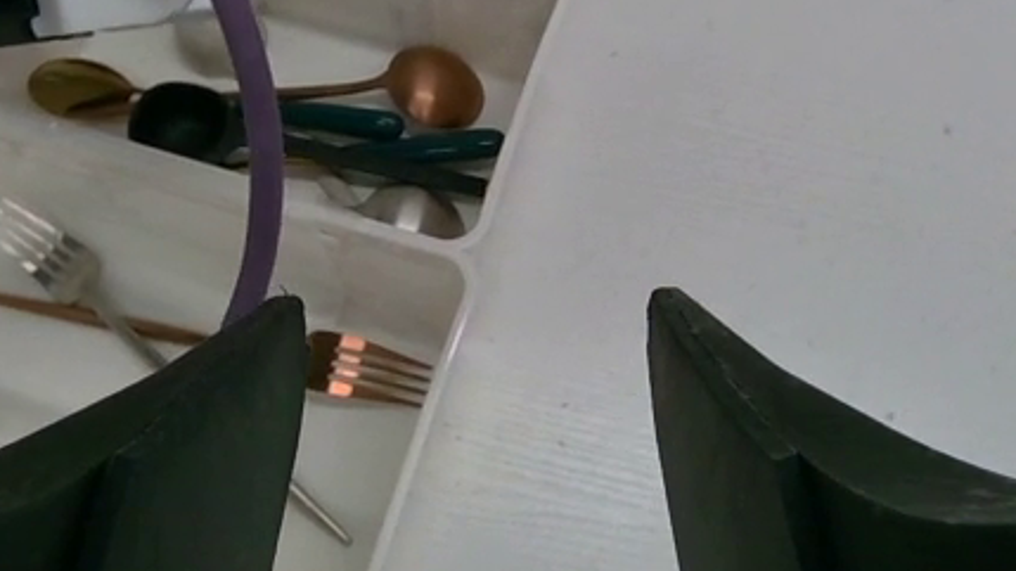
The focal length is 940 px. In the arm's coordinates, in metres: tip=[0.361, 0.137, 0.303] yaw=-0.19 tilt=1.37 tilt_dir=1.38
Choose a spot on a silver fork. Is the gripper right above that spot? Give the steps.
Silver fork: pixel (55, 257)
Where the gripper would land: (511, 548)
Gap right in the picture ≈ -0.212 m
Gap up in the picture ≈ 0.128 m
Picture right, in the arm's axes = (cos(yaw), sin(yaw)) = (cos(-0.19), sin(-0.19)) = (0.982, -0.189)
Picture up, in the arm's axes = (-sin(yaw), cos(yaw)) = (0.189, 0.982)
Move = gap right × picture right + gap up × picture up = -0.212 × (0.982, -0.189) + 0.128 × (0.189, 0.982) = (-0.184, 0.166) m
New position = tip + move = (0.361, 0.137) + (-0.184, 0.166) = (0.177, 0.303) m
Distance to move = √((-0.184)² + 0.166²) = 0.248 m
Lined up (within 0.02 m)? 0.248 ≥ 0.02, so no
